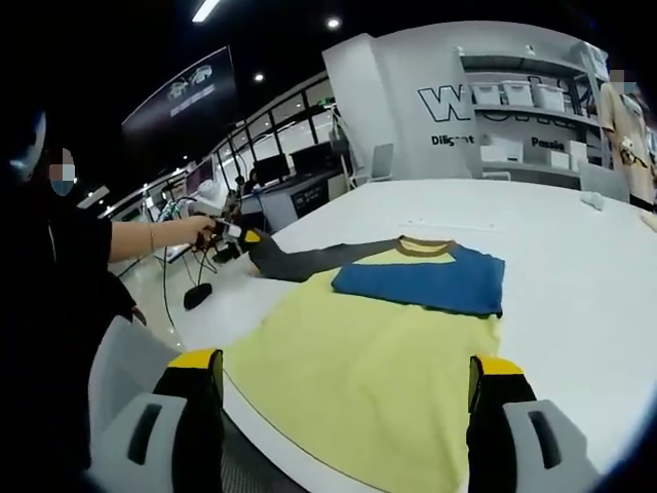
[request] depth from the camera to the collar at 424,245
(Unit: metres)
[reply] Roughly 0.439 m
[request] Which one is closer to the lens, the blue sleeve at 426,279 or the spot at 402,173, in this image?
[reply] The blue sleeve at 426,279
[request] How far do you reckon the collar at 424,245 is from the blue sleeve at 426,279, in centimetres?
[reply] Roughly 12.1 cm
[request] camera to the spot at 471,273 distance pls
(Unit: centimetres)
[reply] Roughly 31.7 cm
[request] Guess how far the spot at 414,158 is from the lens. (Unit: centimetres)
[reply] Roughly 240.8 cm
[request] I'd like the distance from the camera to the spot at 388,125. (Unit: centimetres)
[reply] Roughly 215.1 cm
